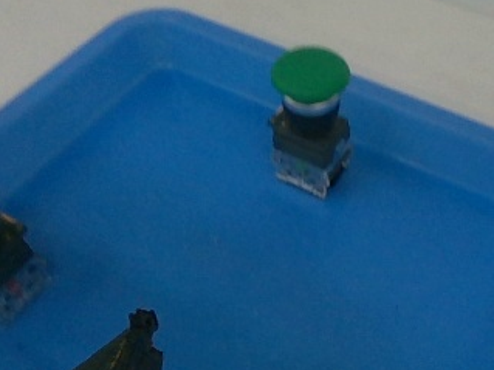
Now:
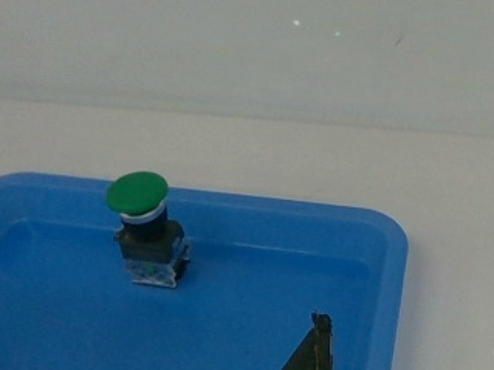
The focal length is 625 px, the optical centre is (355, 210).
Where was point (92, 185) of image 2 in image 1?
[249, 43]
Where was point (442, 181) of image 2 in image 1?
out of view
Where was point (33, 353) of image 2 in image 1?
[151, 233]
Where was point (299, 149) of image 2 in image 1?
out of view
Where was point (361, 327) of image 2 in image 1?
out of view
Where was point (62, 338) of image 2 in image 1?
[186, 223]
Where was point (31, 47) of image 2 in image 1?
out of view
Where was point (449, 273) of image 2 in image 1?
out of view
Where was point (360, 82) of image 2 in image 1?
out of view
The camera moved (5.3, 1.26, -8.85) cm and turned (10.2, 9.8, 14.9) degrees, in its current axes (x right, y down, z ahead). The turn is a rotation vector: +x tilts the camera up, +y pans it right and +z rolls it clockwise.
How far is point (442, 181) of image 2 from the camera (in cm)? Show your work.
In image 1: out of view, so can't triangulate
Depth by eye: about 51.0 cm
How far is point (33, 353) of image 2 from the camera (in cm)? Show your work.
In image 1: (151, 233)
Lens distortion: small
Without the rotation = (151, 233) rotated by (-10.2, -9.8, -14.9) degrees = (46, 424)
Parallax in y = 424 - 353 = 71 px
Pixels from centre = 424 - 210 = 214 px
Depth = (focal length * move down - pixels from centre * move ahead) / parallax = (625 * 1.26 - 214 * (-8.85)) / 71 = (787.5 - (-1893.9)) / 71 = 2681.4 / 71 = 37.8 cm
